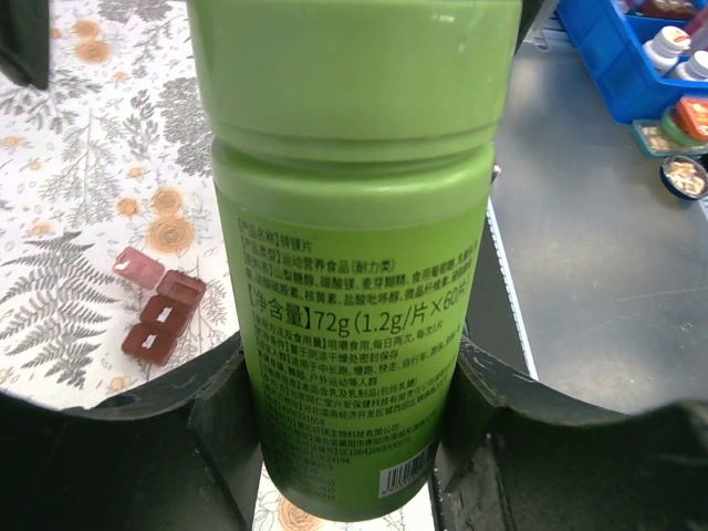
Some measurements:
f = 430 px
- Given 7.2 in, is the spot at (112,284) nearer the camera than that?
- No
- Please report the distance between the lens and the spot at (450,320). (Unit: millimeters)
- 82 mm
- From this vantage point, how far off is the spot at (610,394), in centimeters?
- 45.7 cm
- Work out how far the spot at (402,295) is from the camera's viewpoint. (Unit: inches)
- 2.8 in
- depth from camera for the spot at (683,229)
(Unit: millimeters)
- 581 mm
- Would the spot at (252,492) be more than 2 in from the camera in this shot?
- Yes
